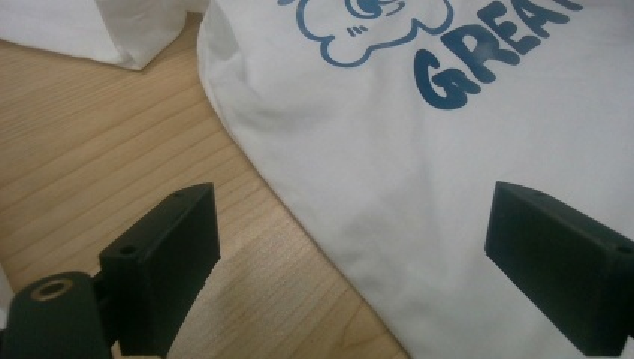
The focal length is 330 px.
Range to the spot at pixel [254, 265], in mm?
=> ~125 mm
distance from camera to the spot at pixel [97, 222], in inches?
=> ~5.0 in
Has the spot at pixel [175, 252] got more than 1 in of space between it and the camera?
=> yep
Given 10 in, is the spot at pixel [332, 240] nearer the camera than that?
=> yep
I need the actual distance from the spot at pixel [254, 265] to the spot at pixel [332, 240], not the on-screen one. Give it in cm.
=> ~3.2 cm
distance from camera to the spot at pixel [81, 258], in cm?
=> ~12.1 cm
